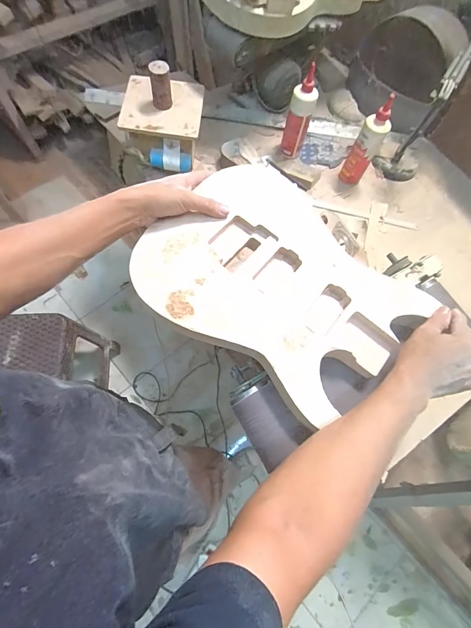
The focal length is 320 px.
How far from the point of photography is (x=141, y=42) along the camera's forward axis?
1.613 metres

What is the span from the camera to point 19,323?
945 millimetres

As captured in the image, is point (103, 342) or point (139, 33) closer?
point (103, 342)

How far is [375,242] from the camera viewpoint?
2.863ft

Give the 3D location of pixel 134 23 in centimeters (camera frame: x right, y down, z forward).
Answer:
(-49.5, -142.1, 154.2)

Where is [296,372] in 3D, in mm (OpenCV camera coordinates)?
(78, 75, 405)

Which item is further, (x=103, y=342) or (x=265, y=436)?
(x=103, y=342)

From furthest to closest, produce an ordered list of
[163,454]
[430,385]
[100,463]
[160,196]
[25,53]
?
1. [25,53]
2. [163,454]
3. [160,196]
4. [430,385]
5. [100,463]

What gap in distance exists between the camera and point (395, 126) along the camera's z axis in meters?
0.984

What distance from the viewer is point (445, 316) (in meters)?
0.436

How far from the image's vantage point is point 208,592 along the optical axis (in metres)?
0.206

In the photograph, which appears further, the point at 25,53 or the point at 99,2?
the point at 99,2

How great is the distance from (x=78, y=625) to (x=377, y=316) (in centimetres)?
42.5

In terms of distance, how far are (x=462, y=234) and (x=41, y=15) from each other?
1.748 m

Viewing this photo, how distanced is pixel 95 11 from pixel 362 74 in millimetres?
1226

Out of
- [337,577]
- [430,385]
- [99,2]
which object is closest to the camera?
[430,385]

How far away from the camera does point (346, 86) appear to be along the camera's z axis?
3.554 ft

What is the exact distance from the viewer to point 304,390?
1.305 feet

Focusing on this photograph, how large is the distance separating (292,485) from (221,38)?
0.978 metres

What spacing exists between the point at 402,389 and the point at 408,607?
4.160 feet

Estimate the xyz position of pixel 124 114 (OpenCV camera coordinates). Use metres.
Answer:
(-0.274, -0.494, 0.781)

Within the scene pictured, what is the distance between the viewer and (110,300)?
4.941 feet

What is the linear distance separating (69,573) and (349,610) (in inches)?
54.93
